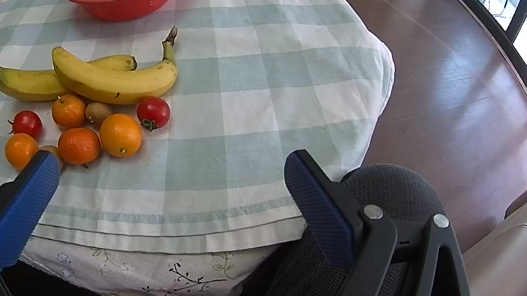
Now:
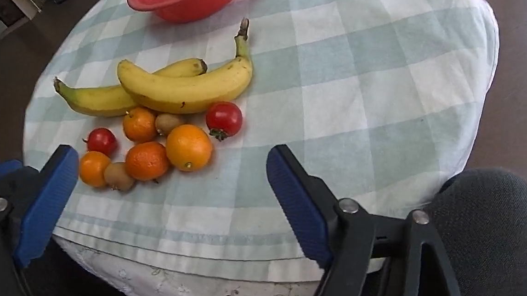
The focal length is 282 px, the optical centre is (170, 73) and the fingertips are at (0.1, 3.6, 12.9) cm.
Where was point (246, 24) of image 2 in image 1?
[174, 32]
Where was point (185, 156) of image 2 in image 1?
[121, 142]
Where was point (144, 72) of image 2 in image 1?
[81, 61]
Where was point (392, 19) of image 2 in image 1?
[302, 48]
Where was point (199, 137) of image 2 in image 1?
[133, 126]
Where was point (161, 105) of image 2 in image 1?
[95, 93]
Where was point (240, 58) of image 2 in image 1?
[168, 61]
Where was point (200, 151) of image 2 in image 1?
[134, 139]
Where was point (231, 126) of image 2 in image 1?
[161, 119]
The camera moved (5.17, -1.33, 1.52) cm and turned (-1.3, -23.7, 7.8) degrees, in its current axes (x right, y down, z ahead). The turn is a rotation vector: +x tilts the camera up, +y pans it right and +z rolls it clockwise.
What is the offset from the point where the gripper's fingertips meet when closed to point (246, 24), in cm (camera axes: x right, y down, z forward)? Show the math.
In image 1: (174, 32)
Lens distortion: small
Corrected for the turn = (174, 32) rotated by (1.3, 23.7, -7.8) degrees = (291, 12)
Parallax in x = 291 − 246 = 45 px
Pixels from centre = 291 − 170 = 121 px
Depth = (focal length × move right − pixels from centre × move ahead) / parallax = (282 × 5.17 − 121 × 1.52) / 45 = (1457.94 − 183.92) / 45 = 1274.02 / 45 = 28.3 cm
Right of the camera ≈ 7.9 cm
Down from the camera ≈ -5.1 cm
Offset = (right, down, depth) − fingertips = (7.9, -5.1, 28.3) − (0.1, 3.6, 12.9) = (7.8, -8.7, 15.4) cm
Between the fingers? no
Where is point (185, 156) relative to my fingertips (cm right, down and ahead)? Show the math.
In image 1: (121, 142)
Lens distortion: small
Corrected for the turn = (121, 142) rotated by (1.3, 23.7, -7.8) degrees = (249, 135)
Parallax in x = 249 − 185 = 64 px
Pixels from centre = 249 − 170 = 79 px
Depth = (focal length × move right − pixels from centre × move ahead) / parallax = (282 × 5.17 − 79 × 1.52) / 64 = (1457.94 − 120.08) / 64 = 1337.86 / 64 = 20.9 cm
Right of the camera = (x − centre x) × depth / focal length = (185 − 170) × 20.9 / 282 = 1.1 cm
Down from the camera = (y − centre y) × depth / focal length = (156 − 73) × 20.9 / 282 = 6.2 cm
Offset = (right, down, depth) − fingertips = (1.1, 6.2, 20.9) − (0.1, 3.6, 12.9) = (1.0, 2.6, 8.0) cm
Between the fingers? no
